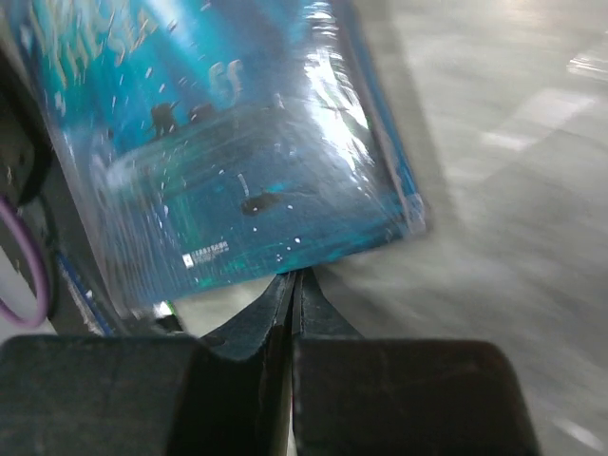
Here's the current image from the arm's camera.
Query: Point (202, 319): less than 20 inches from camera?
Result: Yep.
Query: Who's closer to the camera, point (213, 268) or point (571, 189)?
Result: point (571, 189)
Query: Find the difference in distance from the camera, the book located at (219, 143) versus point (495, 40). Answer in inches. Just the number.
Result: 1.5
